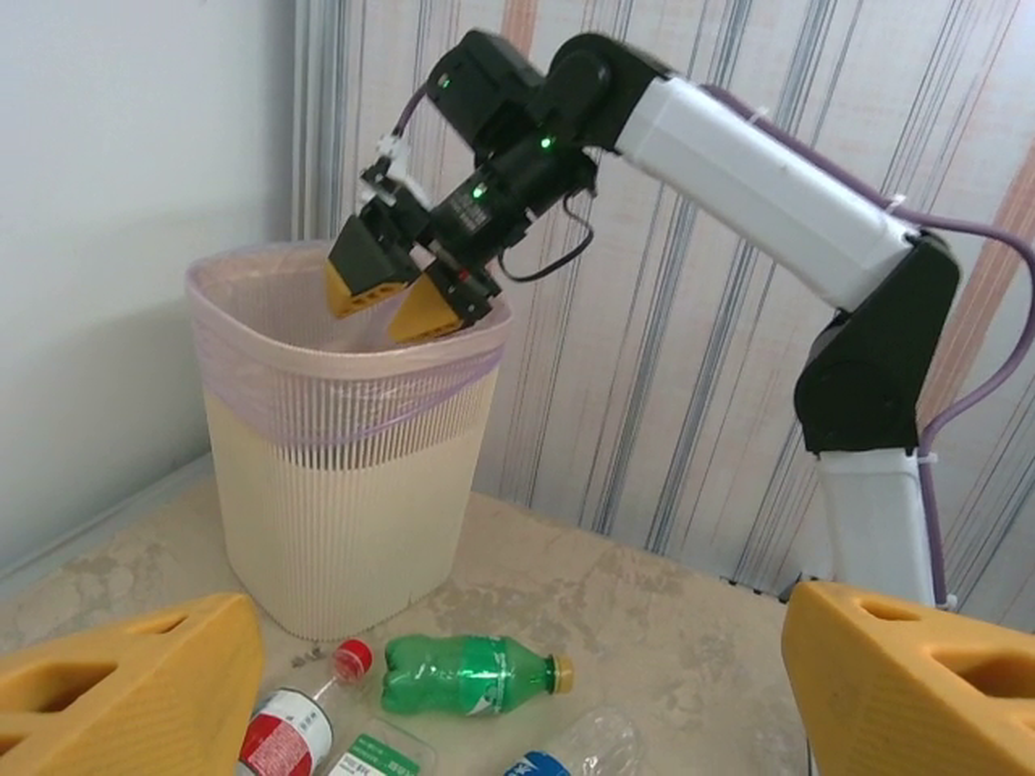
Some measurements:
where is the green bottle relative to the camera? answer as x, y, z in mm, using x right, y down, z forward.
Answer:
-40, 236, 508
